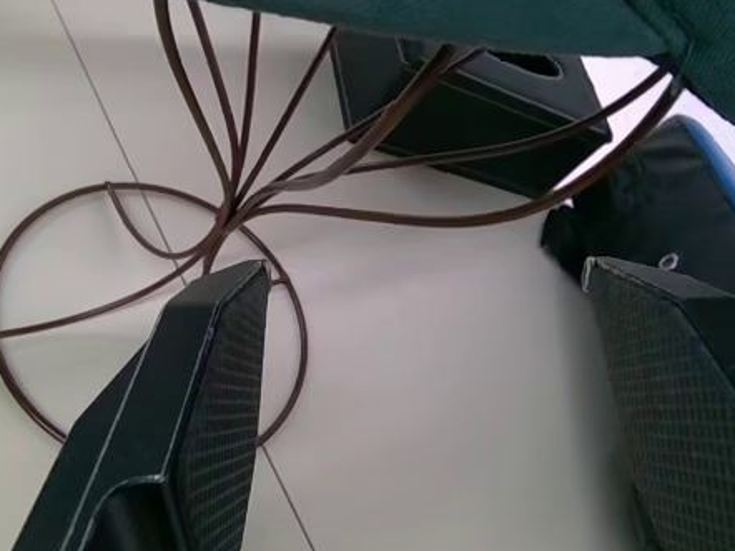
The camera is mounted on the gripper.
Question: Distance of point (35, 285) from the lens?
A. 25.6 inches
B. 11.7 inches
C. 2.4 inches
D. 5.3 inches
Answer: B

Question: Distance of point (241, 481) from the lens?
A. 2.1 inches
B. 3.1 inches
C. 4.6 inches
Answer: B

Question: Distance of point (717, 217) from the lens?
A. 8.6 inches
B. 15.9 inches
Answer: B

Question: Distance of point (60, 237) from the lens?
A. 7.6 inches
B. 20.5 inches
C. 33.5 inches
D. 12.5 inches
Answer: D

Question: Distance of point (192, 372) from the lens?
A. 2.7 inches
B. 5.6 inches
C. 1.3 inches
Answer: A

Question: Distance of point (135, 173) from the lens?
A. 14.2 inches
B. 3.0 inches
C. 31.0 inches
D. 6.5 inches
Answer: A

